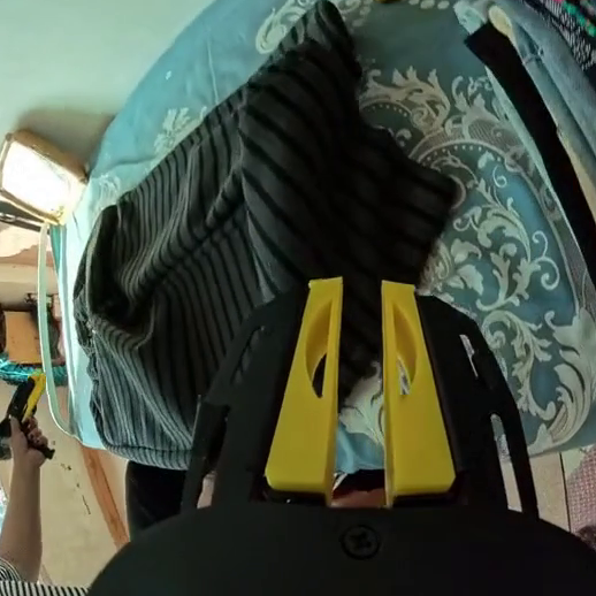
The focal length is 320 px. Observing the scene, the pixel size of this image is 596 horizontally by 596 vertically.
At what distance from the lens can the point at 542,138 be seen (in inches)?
5.39

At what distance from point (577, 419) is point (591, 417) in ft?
0.037

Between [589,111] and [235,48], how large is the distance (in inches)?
20.08

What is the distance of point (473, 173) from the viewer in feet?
0.682

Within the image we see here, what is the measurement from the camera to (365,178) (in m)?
0.241

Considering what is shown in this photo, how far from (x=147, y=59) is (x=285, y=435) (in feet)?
2.903

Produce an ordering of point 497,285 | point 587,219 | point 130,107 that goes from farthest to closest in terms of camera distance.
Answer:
point 130,107 > point 497,285 > point 587,219

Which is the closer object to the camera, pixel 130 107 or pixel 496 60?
pixel 496 60

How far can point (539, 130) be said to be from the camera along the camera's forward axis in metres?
0.137

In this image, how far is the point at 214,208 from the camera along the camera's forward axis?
36.9cm

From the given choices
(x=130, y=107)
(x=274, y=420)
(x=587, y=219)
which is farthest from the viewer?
(x=130, y=107)

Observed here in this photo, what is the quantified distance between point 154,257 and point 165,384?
17.6cm

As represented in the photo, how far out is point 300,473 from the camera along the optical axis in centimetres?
6.2

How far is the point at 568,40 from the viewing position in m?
0.076

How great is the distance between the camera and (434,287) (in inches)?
8.87

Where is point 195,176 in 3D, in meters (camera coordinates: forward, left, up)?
(0.401, 0.139, 0.156)

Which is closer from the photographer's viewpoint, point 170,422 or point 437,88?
point 437,88

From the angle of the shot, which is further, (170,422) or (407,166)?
(170,422)

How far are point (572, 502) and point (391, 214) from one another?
28.74 inches

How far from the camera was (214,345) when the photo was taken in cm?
37.7

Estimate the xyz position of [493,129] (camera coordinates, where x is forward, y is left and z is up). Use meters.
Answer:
(0.196, -0.144, 0.132)

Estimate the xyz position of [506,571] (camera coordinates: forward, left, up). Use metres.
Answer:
(0.033, -0.031, -0.046)

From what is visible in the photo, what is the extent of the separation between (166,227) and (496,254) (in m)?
0.441
